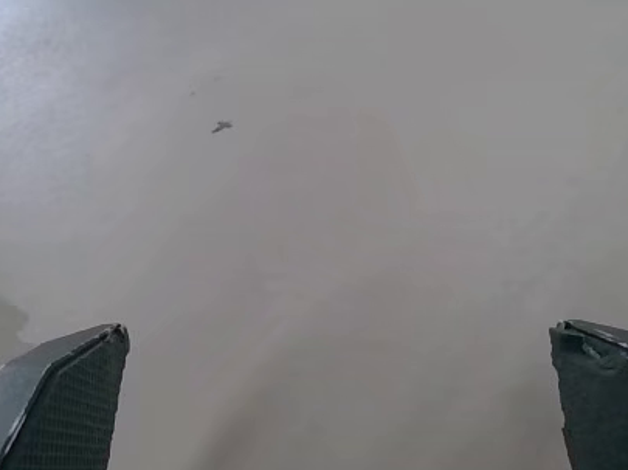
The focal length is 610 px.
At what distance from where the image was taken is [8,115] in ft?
0.968

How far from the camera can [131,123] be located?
0.263 metres

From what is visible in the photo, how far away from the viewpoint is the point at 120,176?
0.773ft

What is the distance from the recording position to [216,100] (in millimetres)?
261

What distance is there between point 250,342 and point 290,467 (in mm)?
40

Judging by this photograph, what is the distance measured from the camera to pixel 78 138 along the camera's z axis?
264 millimetres

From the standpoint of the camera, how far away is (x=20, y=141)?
274 millimetres

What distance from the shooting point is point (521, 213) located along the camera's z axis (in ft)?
0.583

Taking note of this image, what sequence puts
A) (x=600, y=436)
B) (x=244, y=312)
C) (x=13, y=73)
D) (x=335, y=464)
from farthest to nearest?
(x=13, y=73)
(x=244, y=312)
(x=335, y=464)
(x=600, y=436)

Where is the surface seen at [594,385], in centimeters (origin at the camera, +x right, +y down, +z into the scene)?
(3.9, 2.1, 8.6)

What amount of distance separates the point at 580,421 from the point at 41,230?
195mm

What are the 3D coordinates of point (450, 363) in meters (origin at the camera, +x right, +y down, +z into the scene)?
(0.032, 0.030, 0.143)

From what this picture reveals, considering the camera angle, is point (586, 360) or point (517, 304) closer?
point (586, 360)

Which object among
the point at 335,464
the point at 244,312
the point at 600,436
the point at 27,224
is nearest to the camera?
the point at 600,436

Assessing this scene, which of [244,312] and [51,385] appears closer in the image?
[51,385]

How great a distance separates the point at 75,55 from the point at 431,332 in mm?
263

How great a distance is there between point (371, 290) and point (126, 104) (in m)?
0.166

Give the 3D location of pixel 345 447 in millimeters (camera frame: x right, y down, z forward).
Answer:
(7, 47, 132)

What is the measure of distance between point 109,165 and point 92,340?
17.0 cm

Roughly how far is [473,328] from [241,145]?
121mm

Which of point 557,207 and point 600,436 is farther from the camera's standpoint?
point 557,207

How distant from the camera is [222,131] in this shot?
0.243 metres

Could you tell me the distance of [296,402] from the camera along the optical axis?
0.475ft
